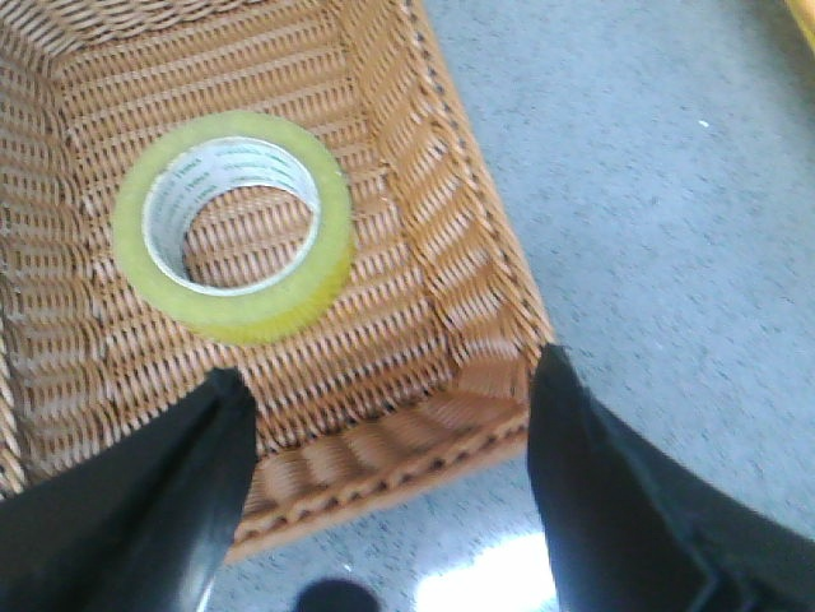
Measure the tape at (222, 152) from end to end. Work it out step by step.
Physical size ≈ 11.1 cm
Edge pixels: (112, 227), (352, 227)
Size in pixels = 352 − 112 = 240 px
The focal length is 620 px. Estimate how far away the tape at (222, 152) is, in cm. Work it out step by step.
Depth = focal length × physical size ÷ size in pixels = 620 × 11.1 ÷ 240 = 28.7 cm
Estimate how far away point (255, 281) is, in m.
0.340
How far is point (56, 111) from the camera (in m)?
0.366
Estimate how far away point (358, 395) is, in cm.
32.2
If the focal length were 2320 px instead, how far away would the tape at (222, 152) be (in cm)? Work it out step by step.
Depth = focal length × physical size ÷ size in pixels = 2320 × 11.1 ÷ 240 = 107.3 cm
